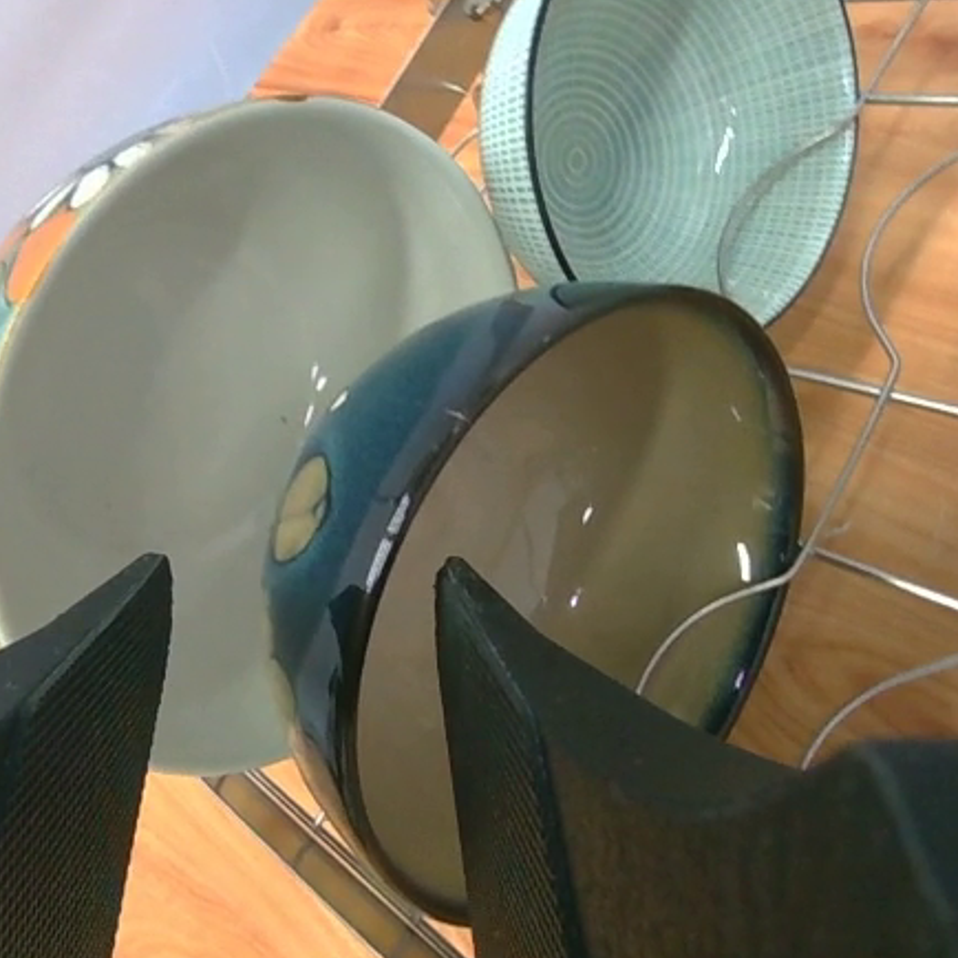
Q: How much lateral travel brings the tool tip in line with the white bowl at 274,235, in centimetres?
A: 1.1 cm to the left.
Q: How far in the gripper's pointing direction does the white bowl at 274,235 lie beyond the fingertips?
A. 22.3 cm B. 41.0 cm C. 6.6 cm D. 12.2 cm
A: D. 12.2 cm
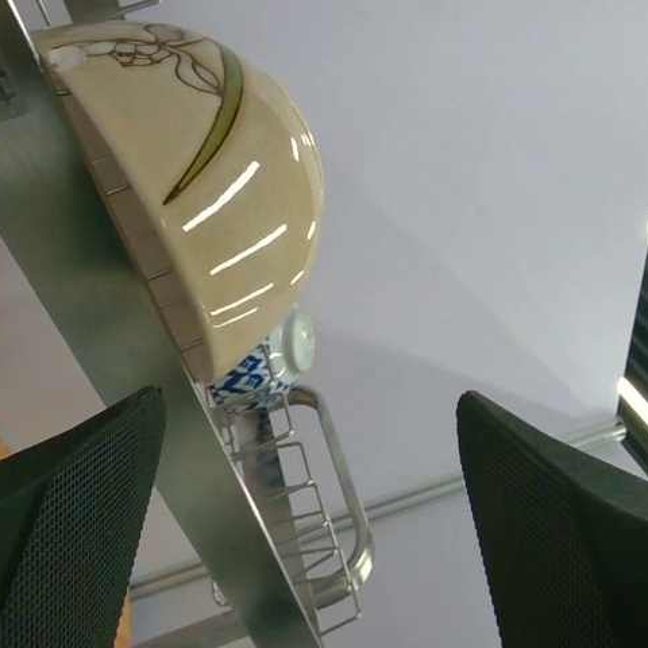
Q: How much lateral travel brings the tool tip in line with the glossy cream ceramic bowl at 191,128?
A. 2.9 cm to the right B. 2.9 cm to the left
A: B. 2.9 cm to the left
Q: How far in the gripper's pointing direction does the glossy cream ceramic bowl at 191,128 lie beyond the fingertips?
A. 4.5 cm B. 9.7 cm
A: A. 4.5 cm
